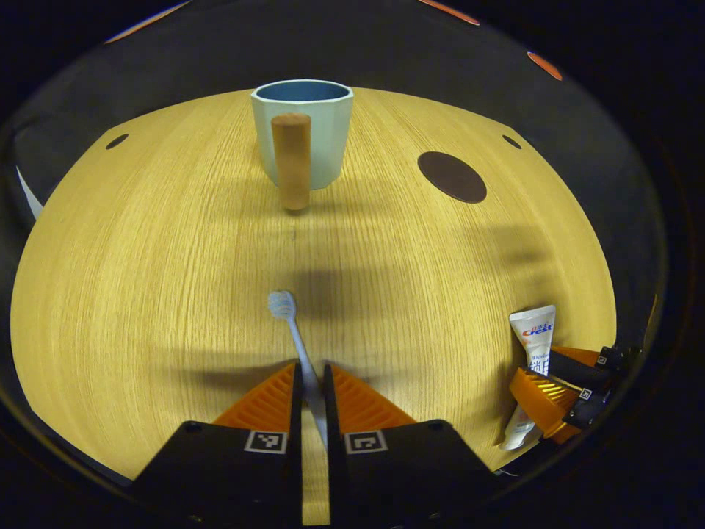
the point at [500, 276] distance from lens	9 inches
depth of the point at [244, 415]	2 inches
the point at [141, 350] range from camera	5 inches
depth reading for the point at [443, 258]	9 inches
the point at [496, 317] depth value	8 inches
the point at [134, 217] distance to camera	7 inches
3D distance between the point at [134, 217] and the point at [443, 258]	13 inches
